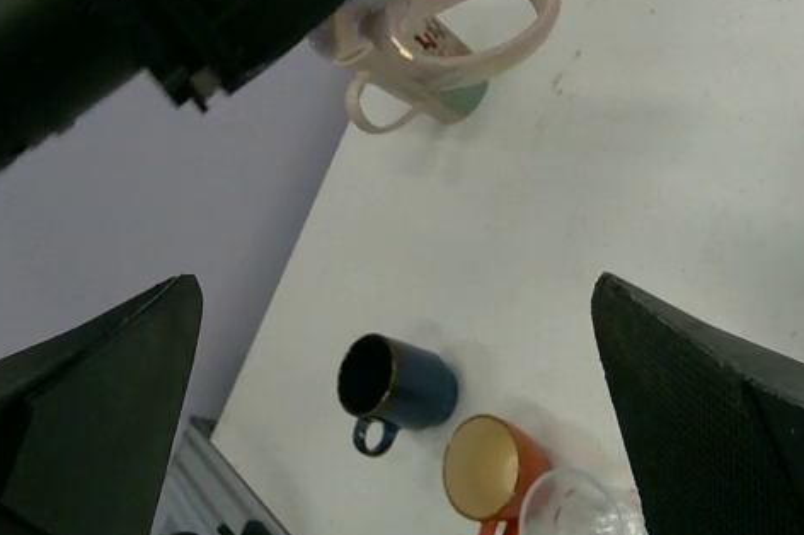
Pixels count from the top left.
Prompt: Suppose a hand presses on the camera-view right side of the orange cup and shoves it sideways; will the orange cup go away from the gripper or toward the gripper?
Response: toward the gripper

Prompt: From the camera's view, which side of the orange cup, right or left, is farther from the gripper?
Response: right

